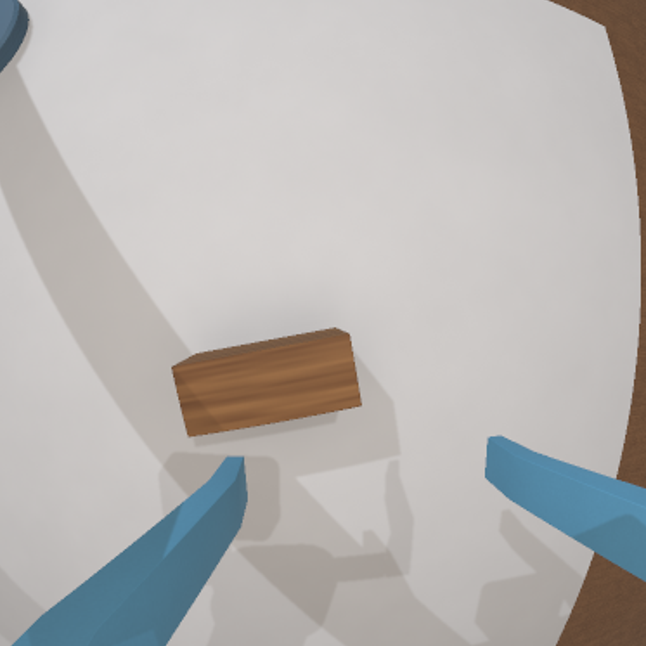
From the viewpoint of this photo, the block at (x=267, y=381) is 16.6 cm away.
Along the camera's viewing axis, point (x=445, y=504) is 23.0 cm out.
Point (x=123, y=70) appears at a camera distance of 20.0 cm.
